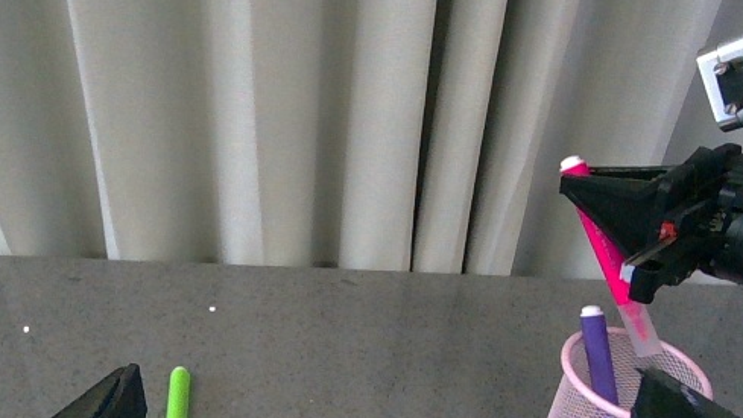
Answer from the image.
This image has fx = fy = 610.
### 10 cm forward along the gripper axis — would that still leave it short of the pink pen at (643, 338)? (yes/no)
Yes.

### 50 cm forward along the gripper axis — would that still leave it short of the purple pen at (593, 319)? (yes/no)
No.

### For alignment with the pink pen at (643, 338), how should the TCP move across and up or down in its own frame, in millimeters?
195 mm to the right and 167 mm down.

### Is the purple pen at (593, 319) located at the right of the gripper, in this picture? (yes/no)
Yes.

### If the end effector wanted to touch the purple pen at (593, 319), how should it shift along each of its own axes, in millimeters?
165 mm to the right, 159 mm down and 245 mm forward.

